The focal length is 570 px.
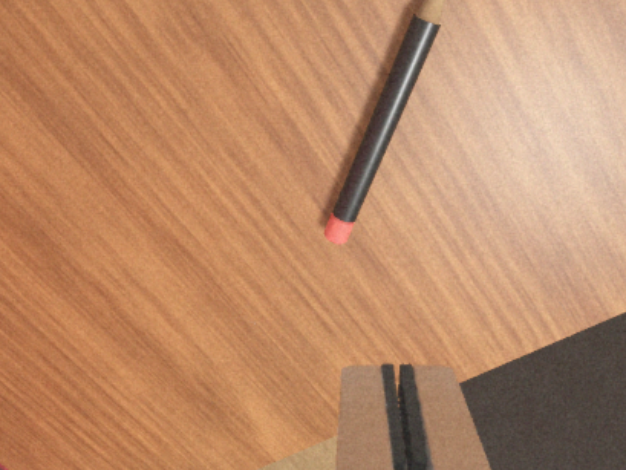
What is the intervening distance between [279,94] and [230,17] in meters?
0.033

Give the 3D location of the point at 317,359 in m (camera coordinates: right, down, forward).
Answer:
(0.002, 0.060, 0.280)

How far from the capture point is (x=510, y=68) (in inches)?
8.04

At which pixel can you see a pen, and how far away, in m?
(389,109), 0.205 m

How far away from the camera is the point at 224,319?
0.892 ft

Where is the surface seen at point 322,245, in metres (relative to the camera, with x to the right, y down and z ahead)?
(0.004, 0.004, 0.248)

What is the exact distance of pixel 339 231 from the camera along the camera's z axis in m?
0.232

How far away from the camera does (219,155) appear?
230 mm

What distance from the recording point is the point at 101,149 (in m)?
0.233

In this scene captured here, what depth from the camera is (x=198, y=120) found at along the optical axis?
8.79 inches

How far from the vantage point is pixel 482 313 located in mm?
259

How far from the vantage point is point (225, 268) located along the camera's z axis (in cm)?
25.8

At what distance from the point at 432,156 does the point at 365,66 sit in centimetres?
4.5
